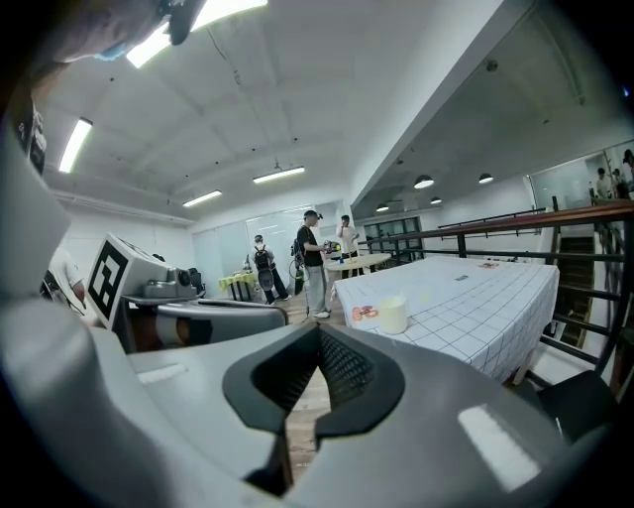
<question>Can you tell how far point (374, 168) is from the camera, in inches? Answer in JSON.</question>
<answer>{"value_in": 89.3}</answer>
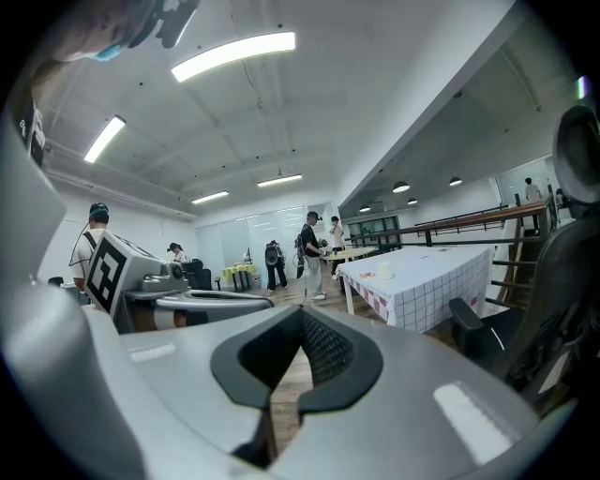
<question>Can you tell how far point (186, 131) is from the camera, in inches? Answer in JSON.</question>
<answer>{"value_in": 82.5}</answer>
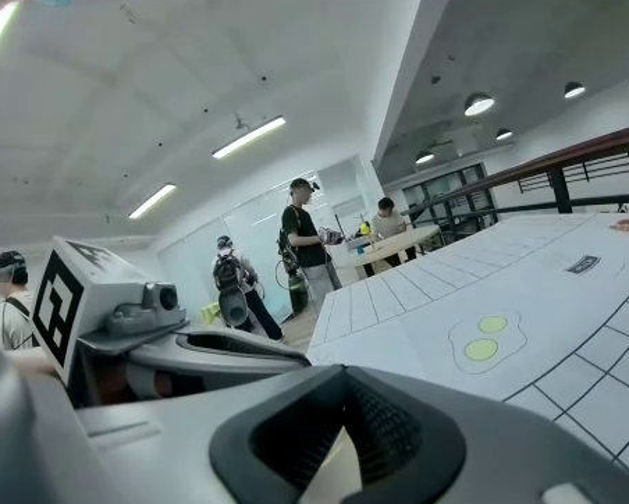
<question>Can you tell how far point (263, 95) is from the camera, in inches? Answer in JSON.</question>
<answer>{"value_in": 120.6}</answer>
